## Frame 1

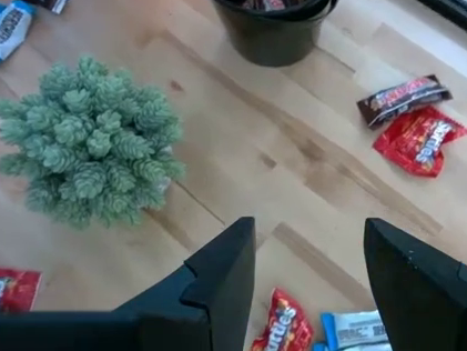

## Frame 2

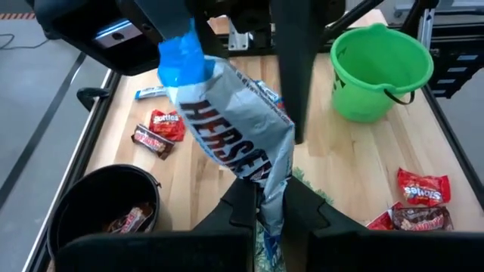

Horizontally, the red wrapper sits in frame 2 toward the right.
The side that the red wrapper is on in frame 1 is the right.
